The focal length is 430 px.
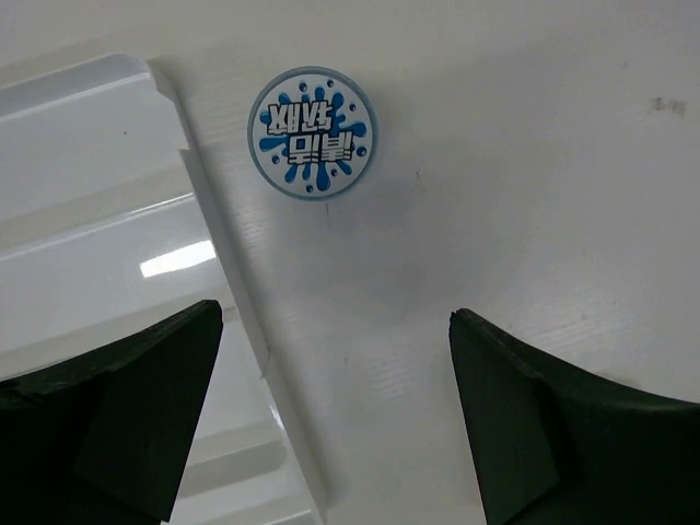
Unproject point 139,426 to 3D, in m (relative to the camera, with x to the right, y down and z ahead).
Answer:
(-0.047, 0.036, 0.095)

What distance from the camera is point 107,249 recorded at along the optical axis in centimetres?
27.5

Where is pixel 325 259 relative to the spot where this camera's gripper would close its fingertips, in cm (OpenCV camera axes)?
(-1.0, -2.1, 13.9)

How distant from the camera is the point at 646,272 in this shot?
1.006 feet

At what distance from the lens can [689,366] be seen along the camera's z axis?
32.4 centimetres

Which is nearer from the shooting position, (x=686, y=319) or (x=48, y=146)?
(x=48, y=146)

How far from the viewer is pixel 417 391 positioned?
12.28 inches

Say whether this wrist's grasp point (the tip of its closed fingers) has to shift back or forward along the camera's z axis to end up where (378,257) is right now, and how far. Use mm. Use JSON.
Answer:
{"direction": "forward", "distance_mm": 141}

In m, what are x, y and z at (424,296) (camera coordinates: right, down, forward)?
(0.052, 0.021, 0.298)

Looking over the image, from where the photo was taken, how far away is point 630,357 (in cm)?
31.9

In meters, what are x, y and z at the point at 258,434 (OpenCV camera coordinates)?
(-0.066, 0.121, 0.307)

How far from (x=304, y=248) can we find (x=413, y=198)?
0.261 ft

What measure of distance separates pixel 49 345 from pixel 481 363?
11.53 inches

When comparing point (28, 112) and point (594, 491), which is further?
point (28, 112)

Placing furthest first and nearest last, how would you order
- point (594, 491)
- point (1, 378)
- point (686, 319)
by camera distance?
1. point (686, 319)
2. point (1, 378)
3. point (594, 491)

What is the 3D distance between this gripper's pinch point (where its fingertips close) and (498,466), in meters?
0.071

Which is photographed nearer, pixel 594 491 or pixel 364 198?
pixel 594 491

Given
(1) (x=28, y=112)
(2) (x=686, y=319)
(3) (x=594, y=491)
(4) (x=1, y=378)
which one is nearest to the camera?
(3) (x=594, y=491)

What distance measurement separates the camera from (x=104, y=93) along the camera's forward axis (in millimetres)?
258

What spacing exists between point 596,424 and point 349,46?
260mm

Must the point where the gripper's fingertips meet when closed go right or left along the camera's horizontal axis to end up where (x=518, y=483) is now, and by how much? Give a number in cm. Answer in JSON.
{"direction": "right", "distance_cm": 4.1}

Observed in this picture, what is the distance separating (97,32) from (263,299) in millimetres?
189

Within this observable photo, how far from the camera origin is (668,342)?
319 millimetres

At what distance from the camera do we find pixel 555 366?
0.299 feet

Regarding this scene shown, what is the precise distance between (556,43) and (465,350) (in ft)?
0.791

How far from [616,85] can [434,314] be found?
0.633 ft

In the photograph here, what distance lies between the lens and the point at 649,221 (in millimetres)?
299
